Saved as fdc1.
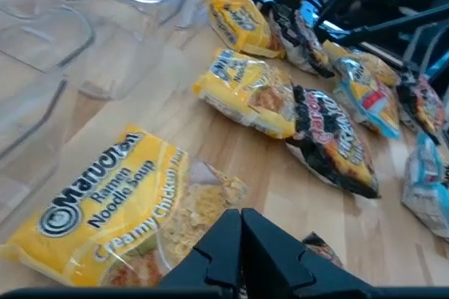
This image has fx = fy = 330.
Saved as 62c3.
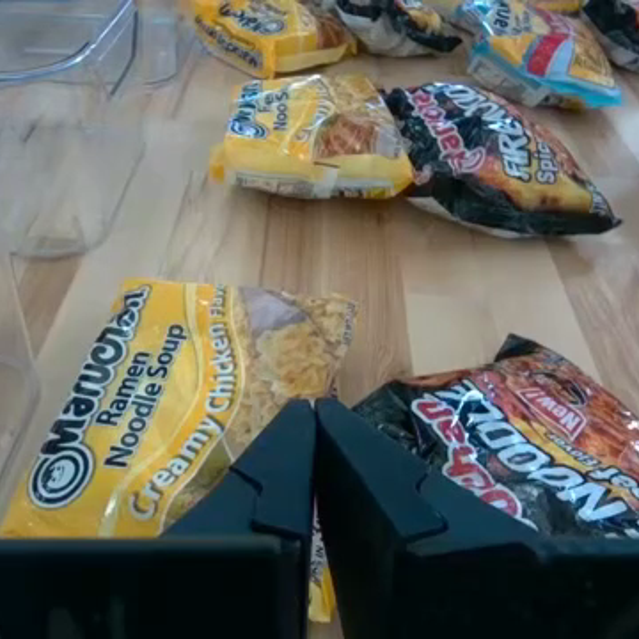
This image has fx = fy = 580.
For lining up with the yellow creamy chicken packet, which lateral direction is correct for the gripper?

left

